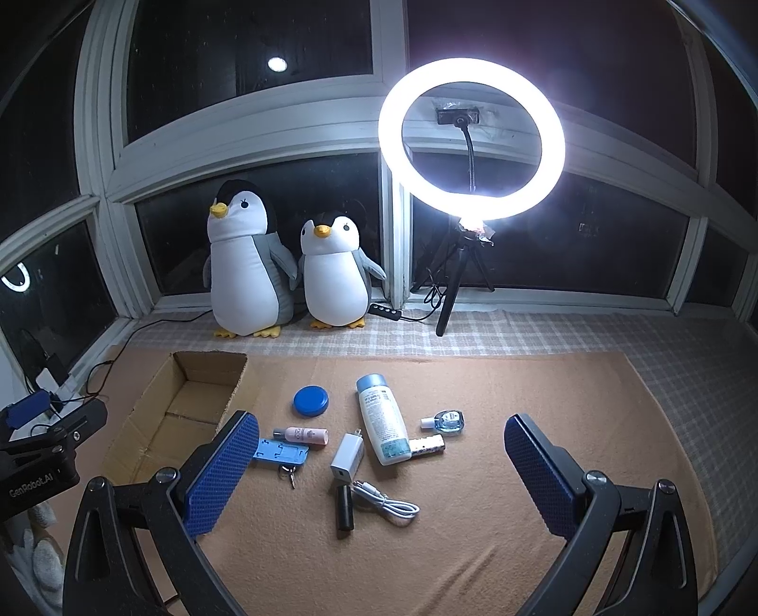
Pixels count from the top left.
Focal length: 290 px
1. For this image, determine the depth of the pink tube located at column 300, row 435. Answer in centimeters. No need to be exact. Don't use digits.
thirty-four centimetres
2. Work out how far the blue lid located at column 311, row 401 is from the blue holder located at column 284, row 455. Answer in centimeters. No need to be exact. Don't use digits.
nine centimetres
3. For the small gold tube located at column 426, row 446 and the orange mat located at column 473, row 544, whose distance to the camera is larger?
the small gold tube
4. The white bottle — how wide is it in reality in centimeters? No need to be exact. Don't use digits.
five centimetres
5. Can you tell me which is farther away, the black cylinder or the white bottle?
the white bottle
